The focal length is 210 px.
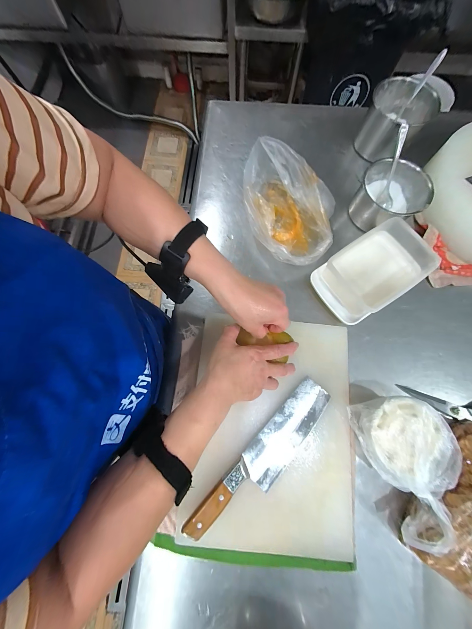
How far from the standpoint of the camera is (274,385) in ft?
1.102

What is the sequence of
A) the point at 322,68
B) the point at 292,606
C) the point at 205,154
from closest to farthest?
the point at 292,606
the point at 205,154
the point at 322,68

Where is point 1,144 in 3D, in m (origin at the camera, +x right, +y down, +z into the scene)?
(-0.159, -0.116, 0.145)

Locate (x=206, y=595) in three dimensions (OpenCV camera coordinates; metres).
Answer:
(-0.045, 0.436, 0.333)

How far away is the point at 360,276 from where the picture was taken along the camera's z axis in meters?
0.461

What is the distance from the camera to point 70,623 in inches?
6.39

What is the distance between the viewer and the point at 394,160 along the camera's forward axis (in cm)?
44.7

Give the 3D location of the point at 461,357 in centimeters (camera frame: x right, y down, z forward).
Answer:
(44.0, 8.3, 41.8)

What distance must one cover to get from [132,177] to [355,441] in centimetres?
53.0

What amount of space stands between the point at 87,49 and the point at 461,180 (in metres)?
2.206

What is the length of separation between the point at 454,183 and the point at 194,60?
2129 mm

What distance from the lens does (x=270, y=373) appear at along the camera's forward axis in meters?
0.319

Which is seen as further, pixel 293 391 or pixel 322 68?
pixel 322 68

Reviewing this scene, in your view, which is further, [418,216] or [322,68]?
[322,68]

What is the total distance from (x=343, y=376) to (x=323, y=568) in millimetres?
293

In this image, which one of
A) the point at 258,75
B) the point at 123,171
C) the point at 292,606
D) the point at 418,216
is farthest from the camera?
the point at 258,75

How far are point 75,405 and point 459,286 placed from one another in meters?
0.671

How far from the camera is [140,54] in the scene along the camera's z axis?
1.601m

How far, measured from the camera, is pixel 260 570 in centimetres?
33.8

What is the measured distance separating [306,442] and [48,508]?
0.345 m

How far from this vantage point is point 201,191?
20.50 inches

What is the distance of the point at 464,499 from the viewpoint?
0.309 meters

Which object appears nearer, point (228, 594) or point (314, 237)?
point (228, 594)
